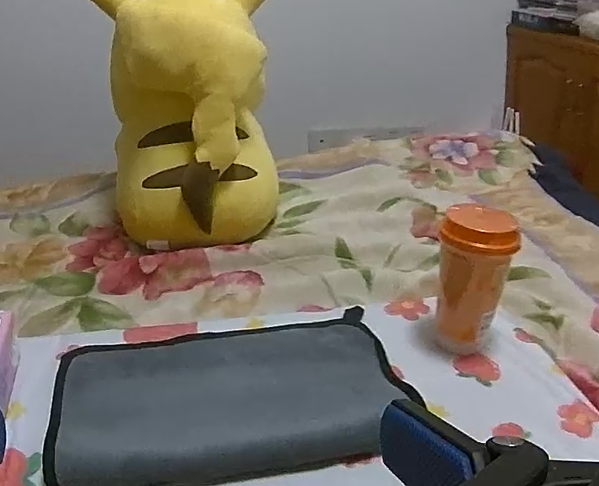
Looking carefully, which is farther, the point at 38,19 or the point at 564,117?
the point at 564,117

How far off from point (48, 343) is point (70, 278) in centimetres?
16.1

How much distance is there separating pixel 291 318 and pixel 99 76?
4.215 ft

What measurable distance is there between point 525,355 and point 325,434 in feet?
0.845

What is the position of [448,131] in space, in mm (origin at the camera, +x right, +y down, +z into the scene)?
(544, -400, 2033)

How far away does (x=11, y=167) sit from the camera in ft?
5.371

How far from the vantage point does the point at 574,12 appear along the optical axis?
1.633 metres

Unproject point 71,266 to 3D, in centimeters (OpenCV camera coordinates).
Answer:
(-30.7, 3.1, 74.9)

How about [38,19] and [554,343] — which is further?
[38,19]

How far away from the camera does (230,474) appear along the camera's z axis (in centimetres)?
40.6

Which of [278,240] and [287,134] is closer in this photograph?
[278,240]

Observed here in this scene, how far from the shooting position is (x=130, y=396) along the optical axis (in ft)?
1.539

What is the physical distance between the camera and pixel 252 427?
1.426 ft

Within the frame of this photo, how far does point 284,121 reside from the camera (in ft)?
6.085

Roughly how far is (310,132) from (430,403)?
4.873 ft

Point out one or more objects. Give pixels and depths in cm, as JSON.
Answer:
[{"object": "orange cup", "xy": [474, 289], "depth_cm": 53.2}, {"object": "yellow plush", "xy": [196, 136], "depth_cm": 72.4}, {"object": "grey towel", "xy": [216, 402], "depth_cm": 46.9}]

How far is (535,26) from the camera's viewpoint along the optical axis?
179.5 centimetres

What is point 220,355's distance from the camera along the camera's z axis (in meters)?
0.535
